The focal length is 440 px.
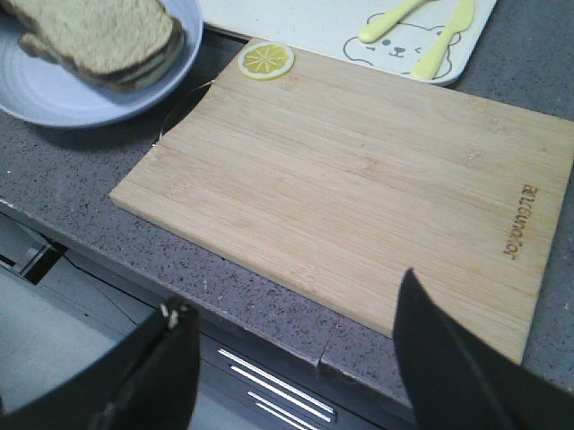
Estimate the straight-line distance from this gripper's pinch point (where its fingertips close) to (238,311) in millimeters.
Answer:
213

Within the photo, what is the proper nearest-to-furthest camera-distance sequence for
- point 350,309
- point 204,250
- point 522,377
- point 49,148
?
point 522,377 → point 350,309 → point 204,250 → point 49,148

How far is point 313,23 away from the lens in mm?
514

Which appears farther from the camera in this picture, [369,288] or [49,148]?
[49,148]

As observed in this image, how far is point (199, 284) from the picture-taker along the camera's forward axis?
13.25 inches

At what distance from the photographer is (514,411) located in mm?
63

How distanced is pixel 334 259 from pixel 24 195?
0.285 m

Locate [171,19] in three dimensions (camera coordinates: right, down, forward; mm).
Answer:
(-116, -191, 457)

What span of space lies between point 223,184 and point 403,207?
14.7 centimetres

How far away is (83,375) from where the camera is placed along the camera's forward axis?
78 millimetres

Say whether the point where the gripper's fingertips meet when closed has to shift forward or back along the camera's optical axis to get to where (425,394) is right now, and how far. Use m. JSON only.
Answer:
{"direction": "back", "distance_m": 0.023}

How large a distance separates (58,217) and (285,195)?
0.198 meters

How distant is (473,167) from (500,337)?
138 mm

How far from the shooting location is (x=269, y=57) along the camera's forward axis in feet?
1.495

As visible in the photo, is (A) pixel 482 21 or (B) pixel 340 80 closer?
(B) pixel 340 80

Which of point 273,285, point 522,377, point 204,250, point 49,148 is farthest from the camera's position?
point 49,148

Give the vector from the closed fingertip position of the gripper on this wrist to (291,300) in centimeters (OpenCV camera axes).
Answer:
(0.3, 3.8, 20.7)

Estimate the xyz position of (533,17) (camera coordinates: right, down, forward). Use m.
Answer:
(0.277, -0.209, 0.496)

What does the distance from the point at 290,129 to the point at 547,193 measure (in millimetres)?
213

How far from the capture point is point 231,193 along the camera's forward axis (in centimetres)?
36.5

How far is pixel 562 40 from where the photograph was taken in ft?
1.541

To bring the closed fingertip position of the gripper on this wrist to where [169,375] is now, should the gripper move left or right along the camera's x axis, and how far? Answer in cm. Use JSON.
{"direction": "left", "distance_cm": 2.7}

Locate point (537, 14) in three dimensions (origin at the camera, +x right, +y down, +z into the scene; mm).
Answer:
(284, -213, 499)

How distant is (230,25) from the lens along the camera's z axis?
52.8cm

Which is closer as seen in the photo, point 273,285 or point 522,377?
point 522,377

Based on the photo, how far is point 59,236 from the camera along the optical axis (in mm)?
384

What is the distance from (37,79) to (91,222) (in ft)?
0.709
